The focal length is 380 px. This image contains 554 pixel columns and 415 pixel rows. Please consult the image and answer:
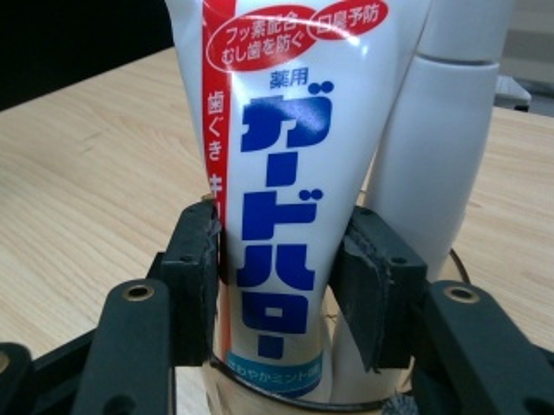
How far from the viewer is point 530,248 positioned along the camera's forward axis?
25.4 centimetres

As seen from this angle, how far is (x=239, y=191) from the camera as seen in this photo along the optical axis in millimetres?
87

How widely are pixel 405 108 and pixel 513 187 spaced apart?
270 millimetres

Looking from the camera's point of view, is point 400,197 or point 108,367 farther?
point 400,197

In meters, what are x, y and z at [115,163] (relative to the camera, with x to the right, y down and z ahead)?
(-0.145, -0.040, 0.326)

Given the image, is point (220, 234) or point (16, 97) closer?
point (220, 234)

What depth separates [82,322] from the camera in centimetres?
20.1

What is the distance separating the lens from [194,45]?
0.083m

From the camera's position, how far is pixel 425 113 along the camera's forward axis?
8.1 centimetres

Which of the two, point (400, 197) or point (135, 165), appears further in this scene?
point (135, 165)

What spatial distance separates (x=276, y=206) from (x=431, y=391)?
0.046 m

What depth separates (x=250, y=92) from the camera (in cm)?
8.1

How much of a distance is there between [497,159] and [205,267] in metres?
0.333

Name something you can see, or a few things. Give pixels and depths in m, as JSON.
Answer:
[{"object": "tube", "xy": [284, 199], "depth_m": 0.085}, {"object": "toothbrush", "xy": [431, 163], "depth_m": 0.085}]

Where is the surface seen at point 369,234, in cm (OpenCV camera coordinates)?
(2.0, 0.6, 8.5)

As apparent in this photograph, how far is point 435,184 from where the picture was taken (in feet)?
0.286

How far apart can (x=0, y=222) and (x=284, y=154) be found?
27.6 cm

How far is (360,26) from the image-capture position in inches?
2.93
